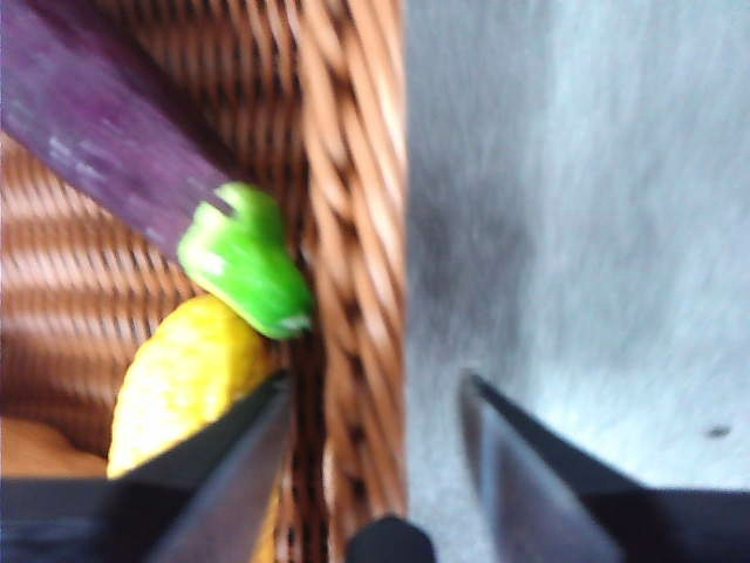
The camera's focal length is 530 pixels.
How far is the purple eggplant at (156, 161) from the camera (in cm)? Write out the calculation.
True size: about 3.1 cm
Endpoints: (110, 211), (199, 115)
Apparent size = sqrt((199 - 110)^2 + (211 - 115)^2) = 131 px
Depth = focal length * true size / apparent size = 530 * 3.1 / 131 = 12.5 cm
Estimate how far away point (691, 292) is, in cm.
13.0
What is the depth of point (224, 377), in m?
0.124
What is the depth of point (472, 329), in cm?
14.8
